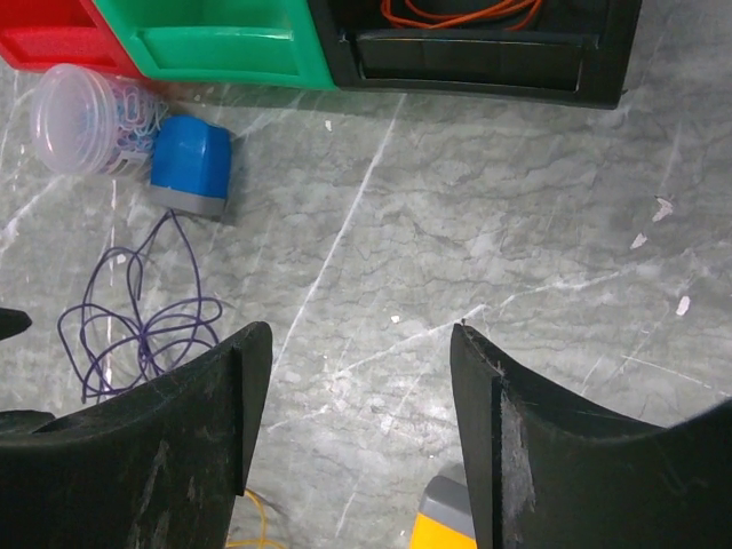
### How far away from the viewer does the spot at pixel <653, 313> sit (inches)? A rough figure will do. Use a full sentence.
In this image, the depth of the spot at pixel <653, 313> is roughly 8 inches.

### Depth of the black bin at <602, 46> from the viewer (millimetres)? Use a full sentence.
The black bin at <602, 46> sits 164 millimetres from the camera.

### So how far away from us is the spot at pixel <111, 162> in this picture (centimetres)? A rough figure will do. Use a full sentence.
Looking through the camera, the spot at pixel <111, 162> is about 28 centimetres away.

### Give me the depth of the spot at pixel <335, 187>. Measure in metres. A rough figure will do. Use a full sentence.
The distance from the camera to the spot at pixel <335, 187> is 0.27 metres.

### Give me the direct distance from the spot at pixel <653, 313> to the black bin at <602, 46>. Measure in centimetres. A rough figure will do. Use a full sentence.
The direct distance between the spot at pixel <653, 313> and the black bin at <602, 46> works out to 11 centimetres.

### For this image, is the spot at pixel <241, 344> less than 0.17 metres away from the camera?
yep

